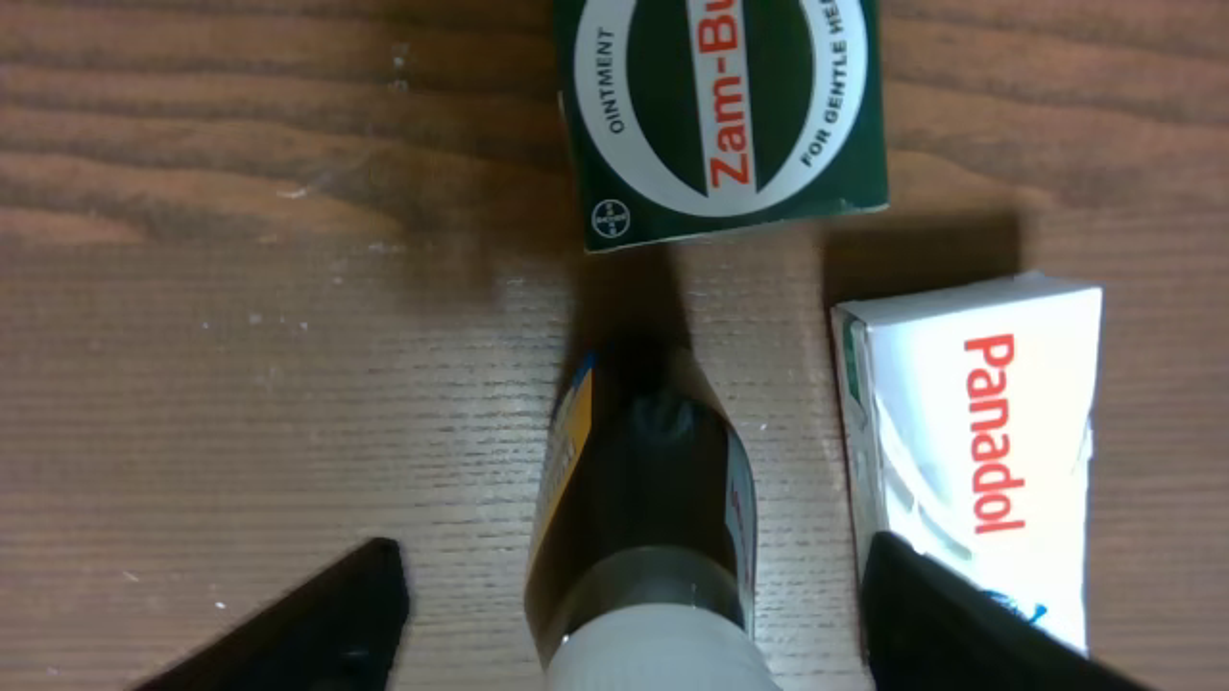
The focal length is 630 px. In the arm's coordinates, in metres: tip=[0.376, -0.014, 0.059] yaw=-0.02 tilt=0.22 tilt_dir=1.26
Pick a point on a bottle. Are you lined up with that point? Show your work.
Bottle: pixel (642, 553)
Spot straight below the gripper: (599, 411)
Offset right in the picture: about 0.003 m
Offset up in the picture: about 0.011 m (measured in the arm's xy plane; from this camera angle, the point appears below the landing spot)
Picture right, in the arm's axes = (cos(yaw), sin(yaw)) = (cos(-0.02), sin(-0.02)) = (1.000, -0.020)
Picture up, in the arm's axes = (-sin(yaw), cos(yaw)) = (0.020, 1.000)
Move = offset right * picture right + offset up * picture up = 0.003 * (1.000, -0.020) + 0.011 * (0.020, 1.000) = (0.003, 0.011) m
Goal = tip + move = (0.376, -0.014) + (0.003, 0.011) = (0.379, -0.003) m
Distance to move = sqrt(0.003^2 + 0.011^2) = 0.011 m
Lined up (within 0.02 m)? 0.011 < 0.02, so yes
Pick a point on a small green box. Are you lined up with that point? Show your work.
Small green box: pixel (722, 98)
Spot straight below the gripper: (599, 411)
Offset right in the picture: about 0.023 m
Offset up in the picture: about 0.073 m
Picture right, in the arm's axes = (cos(yaw), sin(yaw)) = (cos(-0.02), sin(-0.02)) = (1.000, -0.020)
Picture up, in the arm's axes = (-sin(yaw), cos(yaw)) = (0.020, 1.000)
Move = offset right * picture right + offset up * picture up = 0.023 * (1.000, -0.020) + 0.073 * (0.020, 1.000) = (0.024, 0.073) m
Goal = tip + move = (0.376, -0.014) + (0.024, 0.073) = (0.400, 0.059) m
Distance to move = sqrt(0.024^2 + 0.073^2) = 0.077 m
Lined up (within 0.02 m)? 0.077 >= 0.02, so no
